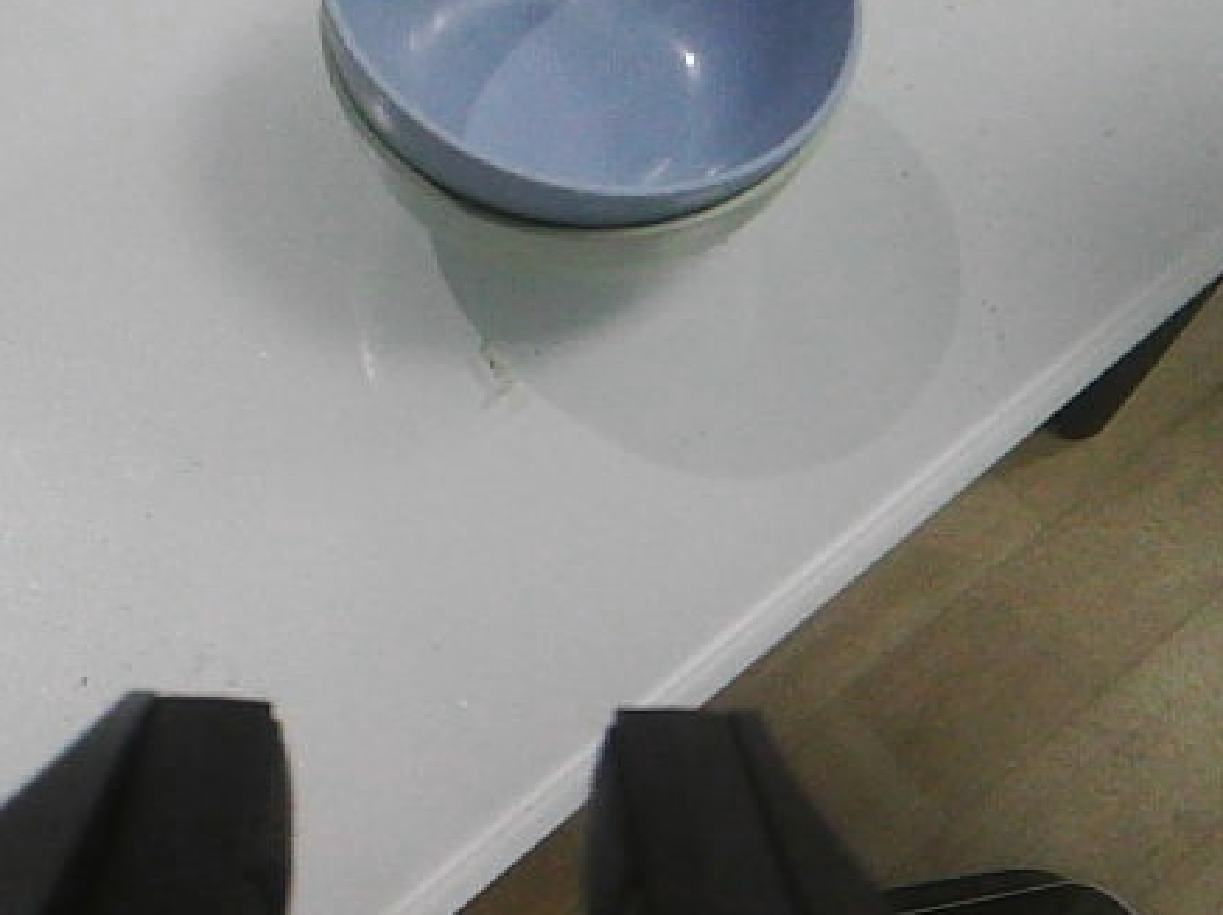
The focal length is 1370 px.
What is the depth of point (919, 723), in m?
1.137
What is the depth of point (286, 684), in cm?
33.3
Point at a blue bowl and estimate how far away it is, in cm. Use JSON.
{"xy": [577, 46], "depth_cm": 39.6}
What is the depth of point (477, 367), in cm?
36.8
